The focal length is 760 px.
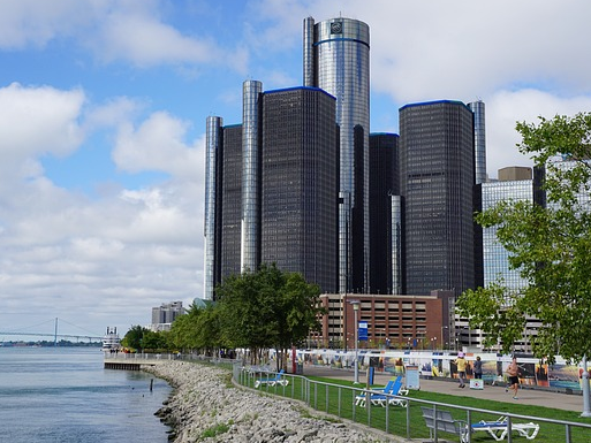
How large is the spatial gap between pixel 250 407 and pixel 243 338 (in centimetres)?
2556

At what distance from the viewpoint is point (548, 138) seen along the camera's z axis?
19930 millimetres

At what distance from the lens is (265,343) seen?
2386 inches

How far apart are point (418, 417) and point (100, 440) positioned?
2921cm

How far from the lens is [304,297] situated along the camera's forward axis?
6150cm

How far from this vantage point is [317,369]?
66687mm

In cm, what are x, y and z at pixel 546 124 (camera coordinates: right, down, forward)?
(662, -255, 2018)

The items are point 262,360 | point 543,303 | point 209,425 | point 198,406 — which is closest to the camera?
point 543,303

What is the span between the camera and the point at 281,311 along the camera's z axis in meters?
60.8

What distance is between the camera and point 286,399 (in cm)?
3454

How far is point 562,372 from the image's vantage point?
37.2 m

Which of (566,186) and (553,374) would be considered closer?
(566,186)

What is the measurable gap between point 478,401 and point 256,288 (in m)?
31.9

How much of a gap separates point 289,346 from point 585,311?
49613 mm

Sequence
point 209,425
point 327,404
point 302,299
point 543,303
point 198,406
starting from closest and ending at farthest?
1. point 543,303
2. point 327,404
3. point 209,425
4. point 198,406
5. point 302,299

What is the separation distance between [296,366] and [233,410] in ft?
81.5

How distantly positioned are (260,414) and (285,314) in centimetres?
2994

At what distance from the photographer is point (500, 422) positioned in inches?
655

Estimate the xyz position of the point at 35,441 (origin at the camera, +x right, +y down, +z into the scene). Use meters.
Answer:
(-15.34, 12.96, 44.38)

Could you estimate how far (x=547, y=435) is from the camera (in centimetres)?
1606

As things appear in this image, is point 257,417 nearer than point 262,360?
Yes

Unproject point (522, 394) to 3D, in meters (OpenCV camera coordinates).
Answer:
(10.65, 8.12, 36.06)

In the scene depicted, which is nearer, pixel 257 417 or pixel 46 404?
pixel 257 417
